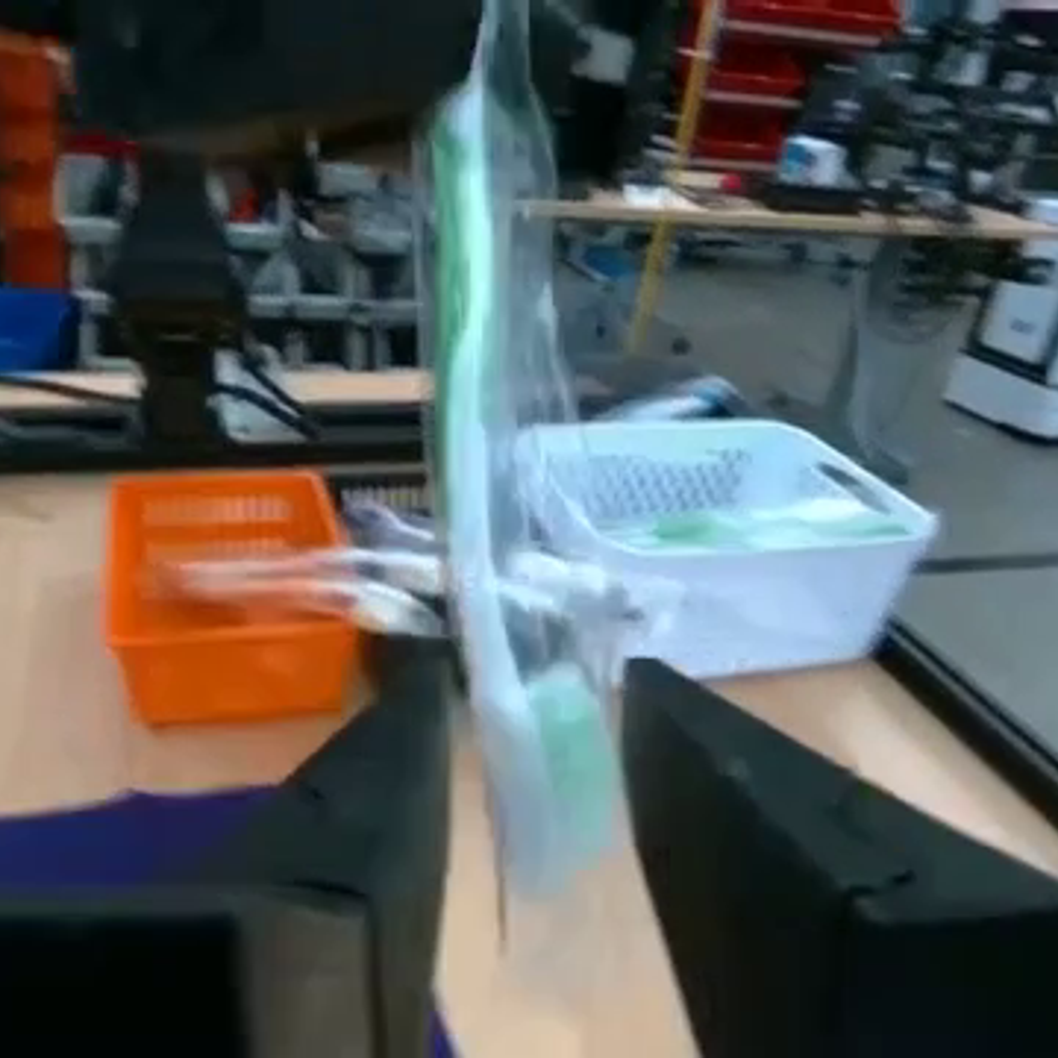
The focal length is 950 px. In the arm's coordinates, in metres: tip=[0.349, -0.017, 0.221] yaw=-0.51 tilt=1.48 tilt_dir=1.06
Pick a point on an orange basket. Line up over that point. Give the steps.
Orange basket: at (221, 659)
Where the gripper would land: below the image
Error right in the image ≈ -0.094 m
Error up in the image ≈ 0.251 m
Image right, in the arm's axes = (cos(yaw), sin(yaw)) = (cos(-0.51), sin(-0.51)) = (0.873, -0.488)
Image up, in the arm's axes = (-sin(yaw), cos(yaw)) = (0.488, 0.873)
Move = error right * image right + error up * image up = -0.094 * (0.873, -0.488) + 0.251 * (0.488, 0.873) = (0.040, 0.265) m
New position = tip + move = (0.349, -0.017) + (0.040, 0.265) = (0.389, 0.248) m
Distance to move = sqrt(0.040^2 + 0.265^2) = 0.268 m
Lined up to begin with (within 0.02 m)? 0.268 >= 0.02, so no
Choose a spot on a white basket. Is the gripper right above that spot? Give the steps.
White basket: at (783, 606)
Where the gripper would land: below the image
Error right in the image ≈ 0.171 m
Error up in the image ≈ 0.321 m
Image right, in the arm's axes = (cos(yaw), sin(yaw)) = (cos(-0.51), sin(-0.51)) = (0.873, -0.488)
Image up, in the arm's axes = (-sin(yaw), cos(yaw)) = (0.488, 0.873)
Move = error right * image right + error up * image up = 0.171 * (0.873, -0.488) + 0.321 * (0.488, 0.873) = (0.306, 0.197) m
New position = tip + move = (0.349, -0.017) + (0.306, 0.197) = (0.655, 0.180) m
Distance to move = sqrt(0.306^2 + 0.197^2) = 0.364 m
Lined up (within 0.02 m)? 0.364 >= 0.02, so no
